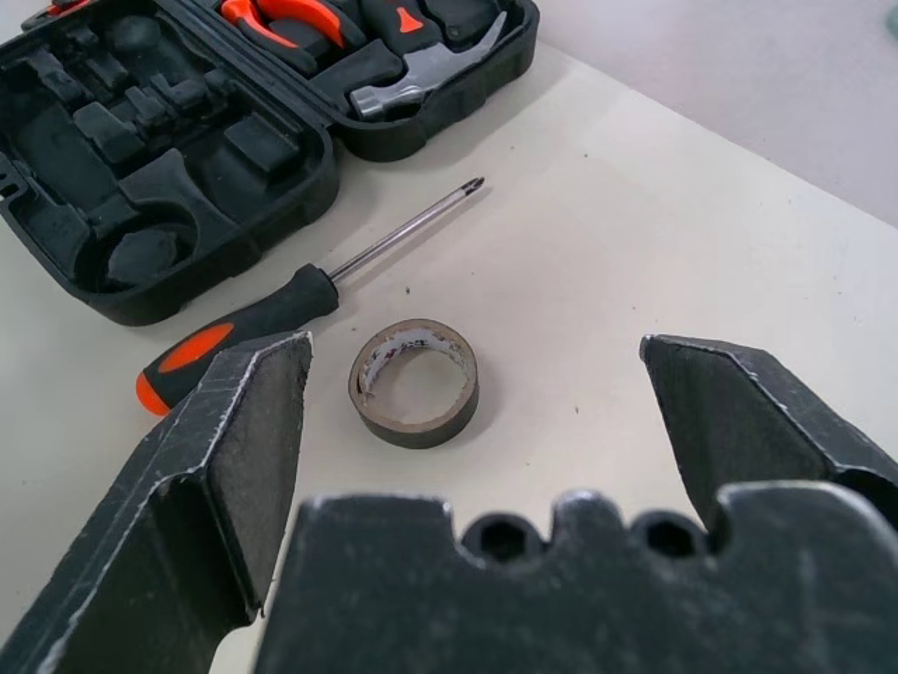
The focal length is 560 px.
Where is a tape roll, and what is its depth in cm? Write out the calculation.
Location: (416, 333)
Edge pixels: (359, 413), (475, 355)
Span in the image = √((475 − 359)² + (413 − 355)²) = 130 px
True span ≈ 5.0 cm
Distance from the camera = focal length × true span ÷ span in the image = 560 × 5.0 ÷ 130 = 21.5 cm
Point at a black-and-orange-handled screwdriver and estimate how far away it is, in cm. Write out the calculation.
Location: (310, 295)
Edge pixels: (138, 398), (471, 195)
Span in the image = √((471 − 138)² + (398 − 195)²) = 390 px
True span ≈ 17.6 cm
Distance from the camera = focal length × true span ÷ span in the image = 560 × 17.6 ÷ 390 = 25.3 cm
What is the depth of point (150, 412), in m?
0.237
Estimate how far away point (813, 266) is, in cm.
24.7
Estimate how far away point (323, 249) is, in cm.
27.4
